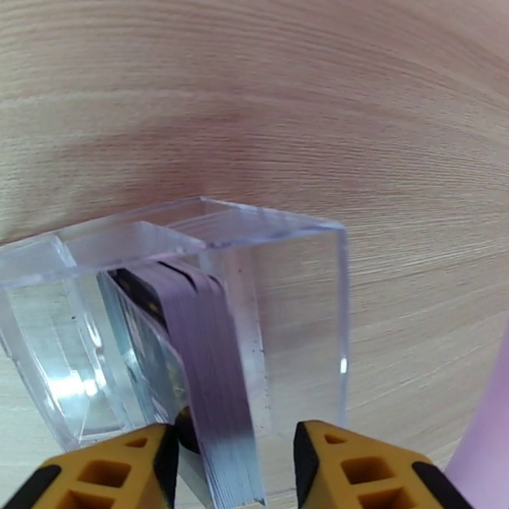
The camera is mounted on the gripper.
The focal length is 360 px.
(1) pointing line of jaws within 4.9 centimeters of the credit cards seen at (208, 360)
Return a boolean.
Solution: True
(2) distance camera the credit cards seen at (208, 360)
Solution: 7.6 centimeters
